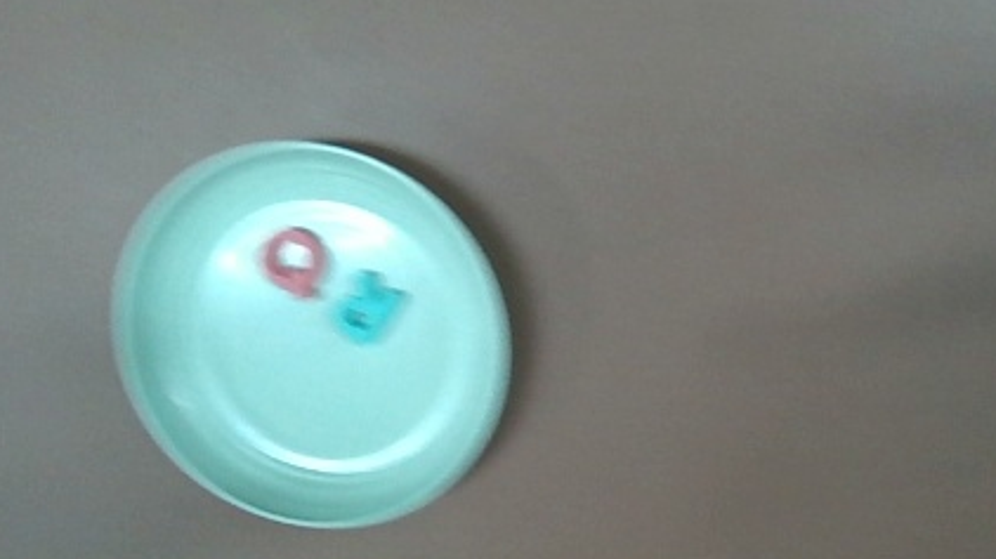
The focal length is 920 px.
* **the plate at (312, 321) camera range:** 18.8 in.
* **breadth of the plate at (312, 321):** 8.0 in.
